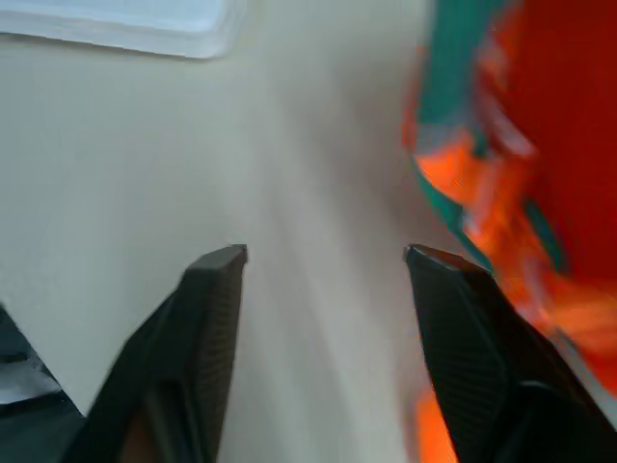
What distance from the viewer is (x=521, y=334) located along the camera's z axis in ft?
0.202

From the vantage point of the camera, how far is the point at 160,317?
66mm

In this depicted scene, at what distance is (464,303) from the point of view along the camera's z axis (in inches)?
2.64

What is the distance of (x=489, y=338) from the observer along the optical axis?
0.061m

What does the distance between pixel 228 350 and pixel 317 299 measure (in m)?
0.096

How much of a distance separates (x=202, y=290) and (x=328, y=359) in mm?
108

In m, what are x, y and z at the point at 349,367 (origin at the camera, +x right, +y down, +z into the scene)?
(0.020, 0.058, 0.161)

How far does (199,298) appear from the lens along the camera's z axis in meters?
0.068

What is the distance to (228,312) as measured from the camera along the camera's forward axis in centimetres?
8.0

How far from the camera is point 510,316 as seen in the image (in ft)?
0.210

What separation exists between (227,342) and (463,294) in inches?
1.86

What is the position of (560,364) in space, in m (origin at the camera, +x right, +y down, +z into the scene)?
(0.041, 0.021, 0.060)

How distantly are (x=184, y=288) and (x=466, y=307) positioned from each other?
51 millimetres

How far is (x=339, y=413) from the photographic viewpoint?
15.6cm

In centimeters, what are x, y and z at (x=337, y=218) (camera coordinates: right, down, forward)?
(1.7, -0.6, 18.9)

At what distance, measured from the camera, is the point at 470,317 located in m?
0.065
